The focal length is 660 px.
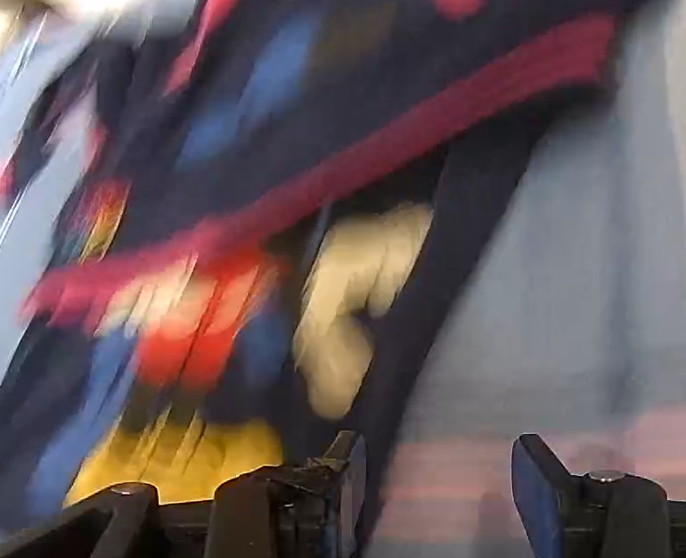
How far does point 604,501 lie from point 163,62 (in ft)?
1.796

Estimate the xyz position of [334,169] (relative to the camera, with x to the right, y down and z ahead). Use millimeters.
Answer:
(-5, -57, 344)

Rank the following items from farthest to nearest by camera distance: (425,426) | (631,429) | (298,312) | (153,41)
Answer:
(153,41) > (298,312) > (425,426) > (631,429)

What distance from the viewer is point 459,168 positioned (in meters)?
0.284

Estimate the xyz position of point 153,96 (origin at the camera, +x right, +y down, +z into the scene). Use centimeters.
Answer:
(-16.2, -15.1, 52.7)

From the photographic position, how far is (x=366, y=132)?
341mm

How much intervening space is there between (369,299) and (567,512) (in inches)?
7.93

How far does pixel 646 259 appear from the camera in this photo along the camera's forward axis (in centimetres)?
22.0

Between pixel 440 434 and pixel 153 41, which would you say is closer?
pixel 440 434

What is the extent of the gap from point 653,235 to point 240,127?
0.286 m

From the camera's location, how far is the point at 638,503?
8.2 centimetres

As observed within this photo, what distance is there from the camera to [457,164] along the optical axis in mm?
286

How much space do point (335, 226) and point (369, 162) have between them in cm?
3.7

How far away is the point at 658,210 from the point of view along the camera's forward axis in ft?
0.742

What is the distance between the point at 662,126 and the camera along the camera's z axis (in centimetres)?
24.3

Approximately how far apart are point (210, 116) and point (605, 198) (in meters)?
0.309

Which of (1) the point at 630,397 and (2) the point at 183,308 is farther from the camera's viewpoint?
(2) the point at 183,308

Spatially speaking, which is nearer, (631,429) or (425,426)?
(631,429)

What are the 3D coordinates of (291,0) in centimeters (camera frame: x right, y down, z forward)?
(-4.5, -21.6, 48.4)

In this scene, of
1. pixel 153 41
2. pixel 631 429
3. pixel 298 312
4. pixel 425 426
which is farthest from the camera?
pixel 153 41

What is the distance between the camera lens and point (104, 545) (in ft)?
0.247

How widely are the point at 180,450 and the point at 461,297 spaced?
156 mm

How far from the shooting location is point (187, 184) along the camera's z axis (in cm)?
43.2
